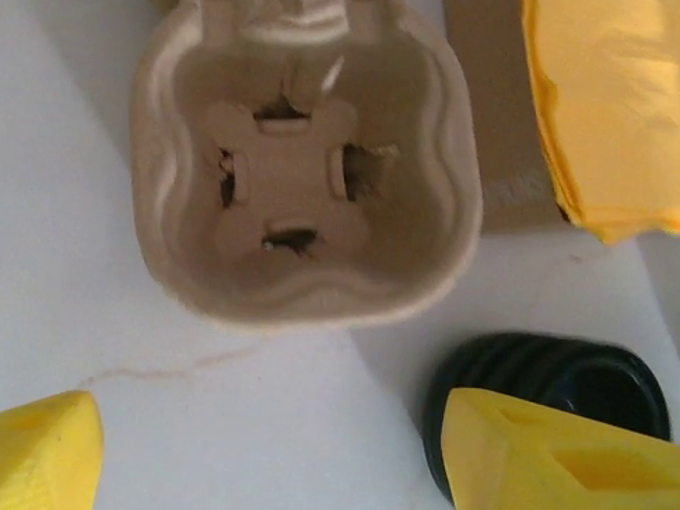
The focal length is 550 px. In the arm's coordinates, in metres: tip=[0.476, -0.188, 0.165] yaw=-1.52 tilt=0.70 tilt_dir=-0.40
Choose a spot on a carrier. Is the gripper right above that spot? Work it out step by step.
Carrier: at (297, 159)
Where the gripper would land: (153, 357)
Offset right in the image ≈ 0.044 m
Offset up in the image ≈ 0.074 m
Image right, in the arm's axes = (cos(yaw), sin(yaw)) = (cos(-1.52), sin(-1.52)) = (0.051, -0.999)
Image up, in the arm's axes = (-sin(yaw), cos(yaw)) = (0.999, 0.051)
Move = offset right * image right + offset up * image up = 0.044 * (0.051, -0.999) + 0.074 * (0.999, 0.051) = (0.076, -0.040) m
Goal = tip + move = (0.476, -0.188) + (0.076, -0.040) = (0.552, -0.228) m
Length of the move = sqrt(0.076^2 + (-0.040)^2) = 0.086 m
Lined up (within 0.02 m)? 0.086 >= 0.02, so no
